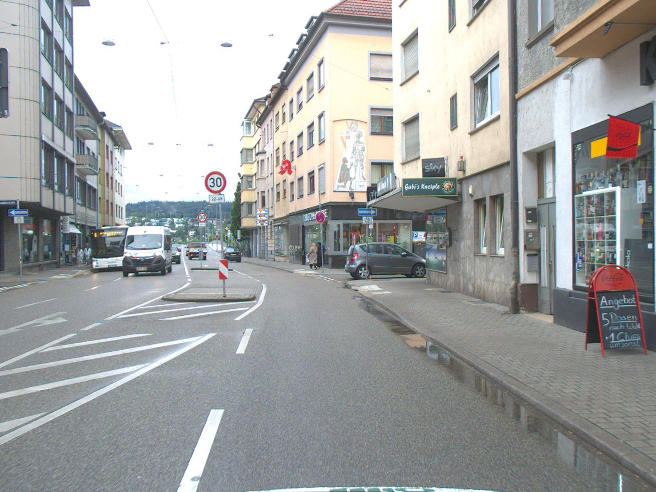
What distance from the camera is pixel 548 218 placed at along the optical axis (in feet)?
43.2

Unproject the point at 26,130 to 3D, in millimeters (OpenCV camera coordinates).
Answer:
(-15151, -5539, 33784)

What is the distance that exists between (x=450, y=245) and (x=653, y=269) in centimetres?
1107

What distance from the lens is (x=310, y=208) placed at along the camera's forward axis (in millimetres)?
46014

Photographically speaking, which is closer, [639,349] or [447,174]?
[639,349]

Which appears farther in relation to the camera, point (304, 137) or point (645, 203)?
point (304, 137)

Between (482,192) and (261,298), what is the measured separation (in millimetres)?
6937

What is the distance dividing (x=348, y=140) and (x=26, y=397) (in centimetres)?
3431

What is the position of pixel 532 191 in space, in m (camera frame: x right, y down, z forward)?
(4.24, -1.07, 13.61)

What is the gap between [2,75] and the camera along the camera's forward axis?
1781cm

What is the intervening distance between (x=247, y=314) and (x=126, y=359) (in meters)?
5.82

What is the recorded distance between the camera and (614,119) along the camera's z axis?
980cm

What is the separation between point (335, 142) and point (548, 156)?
27.3 m

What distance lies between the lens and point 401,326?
12717 millimetres

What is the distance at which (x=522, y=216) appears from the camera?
45.2 feet

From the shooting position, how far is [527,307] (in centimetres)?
1360

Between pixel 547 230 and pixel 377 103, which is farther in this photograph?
pixel 377 103

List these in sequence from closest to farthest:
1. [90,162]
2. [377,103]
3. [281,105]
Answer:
[377,103], [90,162], [281,105]

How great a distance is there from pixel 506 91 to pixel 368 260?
1452 cm

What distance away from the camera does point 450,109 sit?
1968 centimetres

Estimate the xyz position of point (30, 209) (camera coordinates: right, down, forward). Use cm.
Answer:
(-1613, -190, 3634)

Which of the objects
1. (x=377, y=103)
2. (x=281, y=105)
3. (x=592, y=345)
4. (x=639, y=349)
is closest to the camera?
(x=639, y=349)

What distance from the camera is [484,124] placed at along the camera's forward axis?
1686 cm
